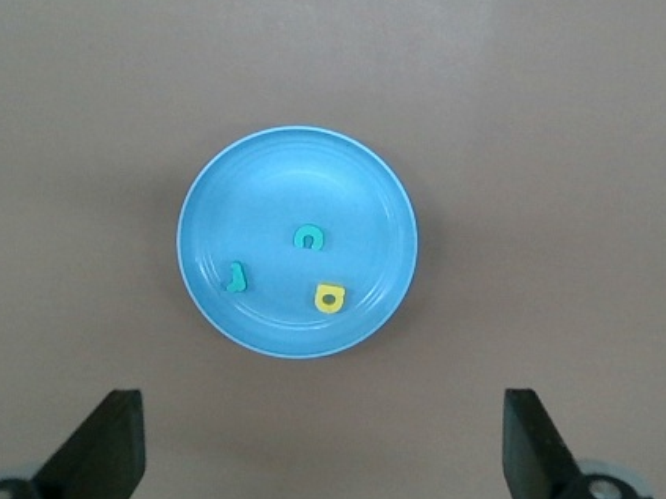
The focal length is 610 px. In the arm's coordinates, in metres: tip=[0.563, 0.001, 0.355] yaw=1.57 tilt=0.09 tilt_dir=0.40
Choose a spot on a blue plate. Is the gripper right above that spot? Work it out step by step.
Blue plate: at (262, 181)
Spot straight below the gripper: (336, 173)
Error right in the image ≈ -0.063 m
Error up in the image ≈ -0.005 m
Image right, in the arm's axes = (cos(yaw), sin(yaw)) = (cos(1.57), sin(1.57)) = (0.001, 1.000)
Image up, in the arm's axes = (-sin(yaw), cos(yaw)) = (-1.000, 0.001)
Move = error right * image right + error up * image up = -0.063 * (0.001, 1.000) + (-0.005) * (-1.000, 0.001) = (0.005, -0.063) m
New position = tip + move = (0.563, 0.001) + (0.005, -0.063) = (0.568, -0.062) m
Length of the move = sqrt(0.005^2 + (-0.063)^2) = 0.063 m
Lined up (within 0.02 m)? 0.063 >= 0.02, so no
